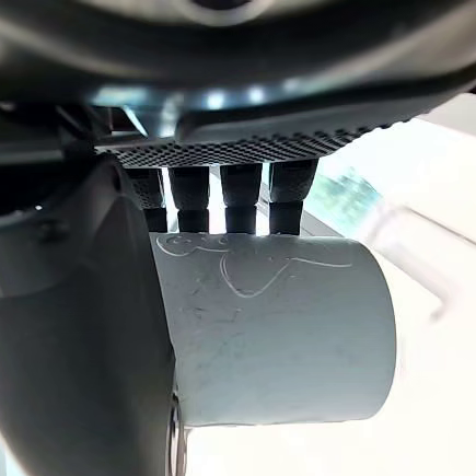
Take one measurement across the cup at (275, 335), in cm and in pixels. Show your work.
True size ≈ 6.0 cm
Opposite edges: (272, 236), (278, 423)
Size in pixels = √((278 - 272)² + (423 - 236)²) = 187 px
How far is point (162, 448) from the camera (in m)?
0.073
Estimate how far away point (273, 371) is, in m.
0.095
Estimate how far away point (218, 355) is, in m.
0.092
